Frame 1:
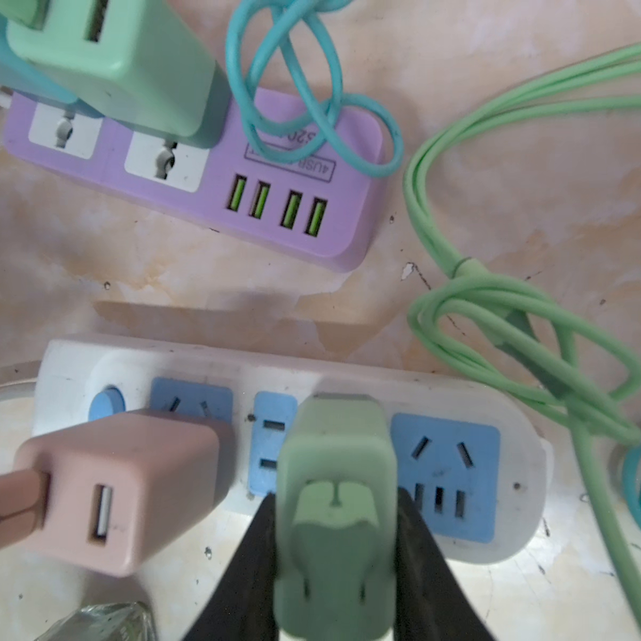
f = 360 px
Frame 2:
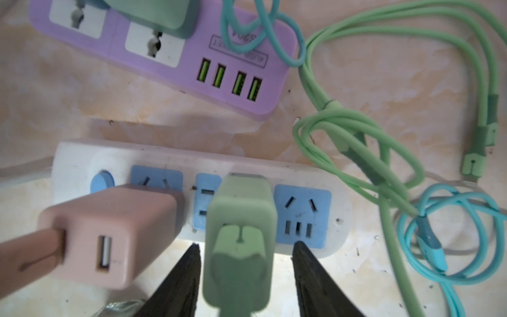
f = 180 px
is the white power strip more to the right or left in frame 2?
Left.
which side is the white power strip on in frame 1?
Right.
